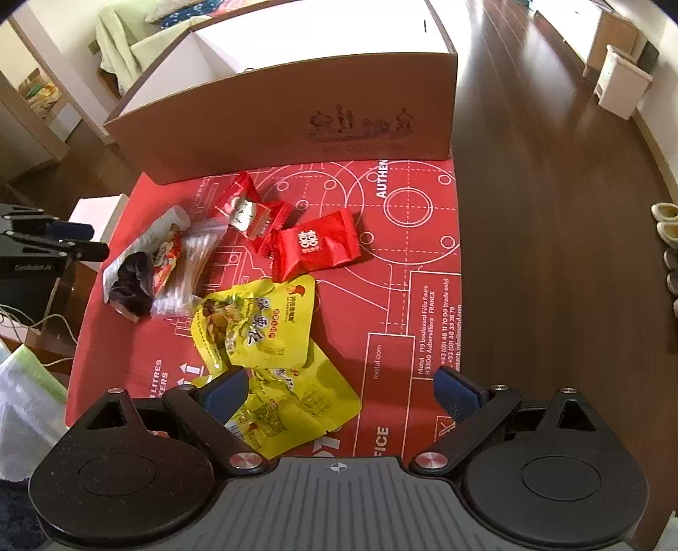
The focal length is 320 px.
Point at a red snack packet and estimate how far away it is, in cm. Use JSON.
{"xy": [321, 243], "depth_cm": 24.4}
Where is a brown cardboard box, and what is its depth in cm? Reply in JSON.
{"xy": [274, 83], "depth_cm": 20.4}
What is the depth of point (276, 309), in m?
0.241
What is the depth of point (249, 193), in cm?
26.3
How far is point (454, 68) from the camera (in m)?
0.174
